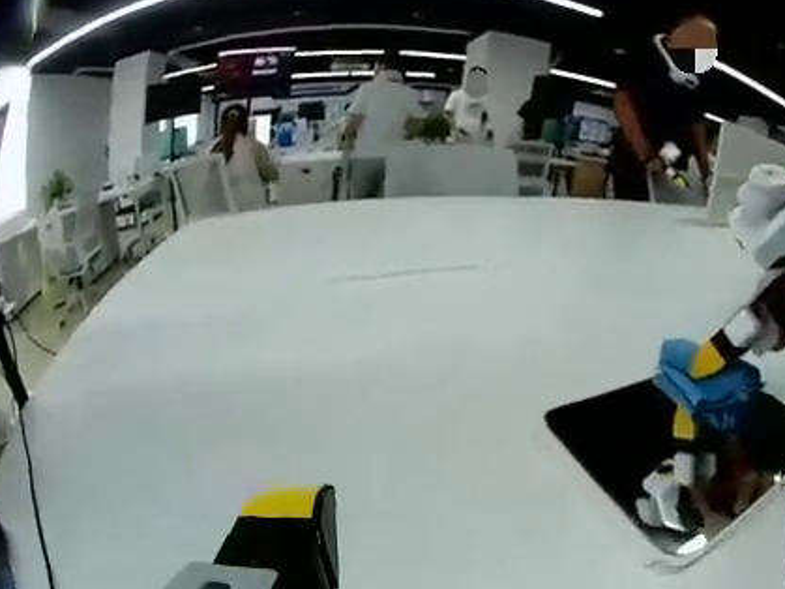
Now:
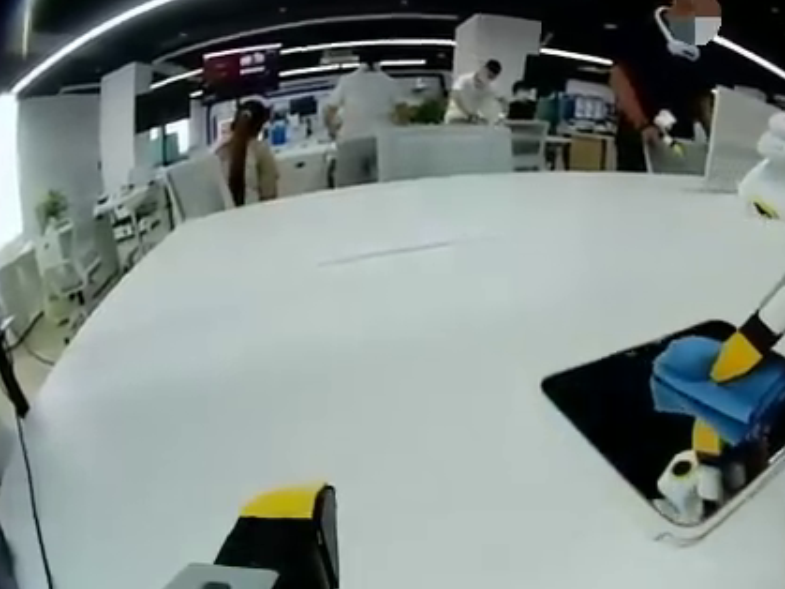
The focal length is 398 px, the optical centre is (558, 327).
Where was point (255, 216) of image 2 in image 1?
[261, 222]
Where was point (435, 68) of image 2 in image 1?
[444, 82]
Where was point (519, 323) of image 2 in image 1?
[522, 353]
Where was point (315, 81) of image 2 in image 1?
[325, 86]
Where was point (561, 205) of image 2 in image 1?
[563, 233]
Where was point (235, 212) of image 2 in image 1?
[240, 217]
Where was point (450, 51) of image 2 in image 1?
[460, 66]
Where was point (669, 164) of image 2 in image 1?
[671, 194]
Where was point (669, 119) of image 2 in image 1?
[674, 152]
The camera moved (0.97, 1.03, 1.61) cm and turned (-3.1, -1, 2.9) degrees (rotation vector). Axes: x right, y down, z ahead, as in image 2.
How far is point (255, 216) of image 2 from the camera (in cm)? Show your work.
In image 1: (261, 222)
Lens distortion: too large to triangulate
Depth by eye: about 82.1 cm
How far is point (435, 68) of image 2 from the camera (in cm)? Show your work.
In image 1: (444, 82)
Lens distortion: too large to triangulate
Depth by eye: about 533.1 cm
